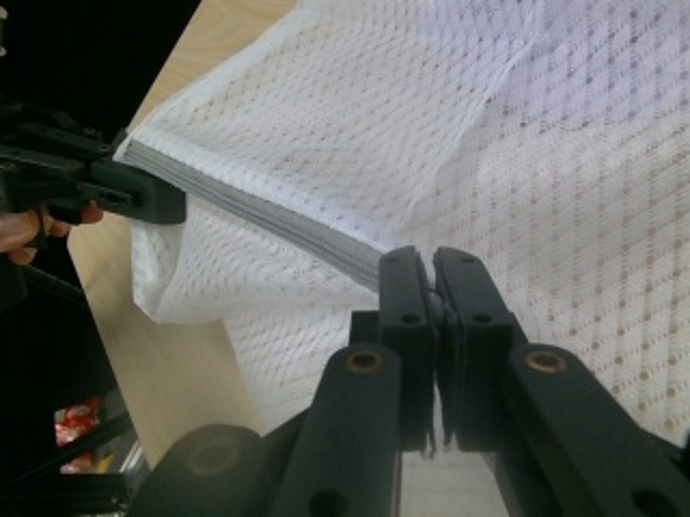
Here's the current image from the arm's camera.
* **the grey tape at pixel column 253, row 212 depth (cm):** 16.7
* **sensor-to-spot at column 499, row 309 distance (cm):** 7.5
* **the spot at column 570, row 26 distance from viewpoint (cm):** 14.7
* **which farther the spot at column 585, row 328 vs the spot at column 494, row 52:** spot at column 494, row 52
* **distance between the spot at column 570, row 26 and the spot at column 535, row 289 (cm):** 8.7
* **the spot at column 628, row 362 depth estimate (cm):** 11.8
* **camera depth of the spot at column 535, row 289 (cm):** 14.2
